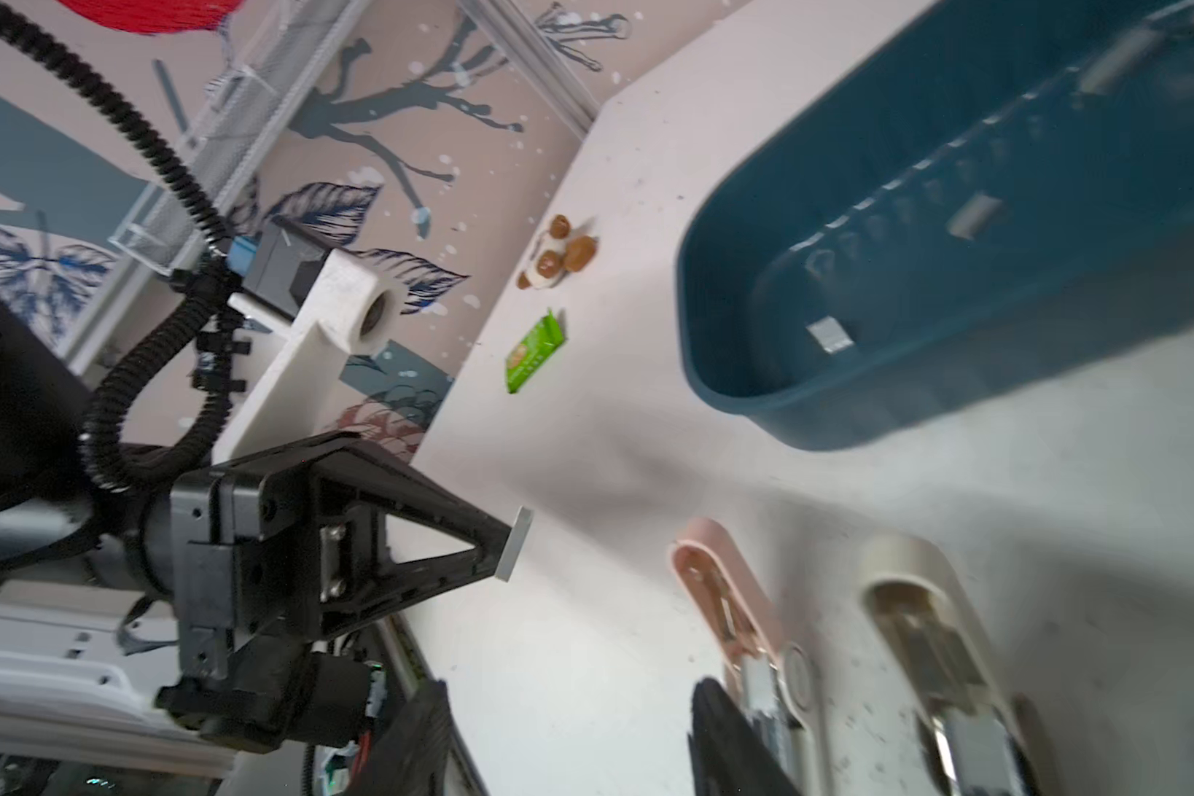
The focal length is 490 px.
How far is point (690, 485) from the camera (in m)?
0.29
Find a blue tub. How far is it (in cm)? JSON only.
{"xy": [1005, 208], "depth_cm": 21.8}
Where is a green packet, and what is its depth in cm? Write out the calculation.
Location: (544, 339)
Opposite edges: (506, 379), (558, 324)
Span in the image = √((558 - 506)² + (379 - 324)²) = 76 px
Physical span ≈ 7.8 cm
Distance = focal length · physical span / span in the image = 490 · 7.8 / 76 = 50.3 cm
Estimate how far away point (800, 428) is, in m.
0.21
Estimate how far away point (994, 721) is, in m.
0.14
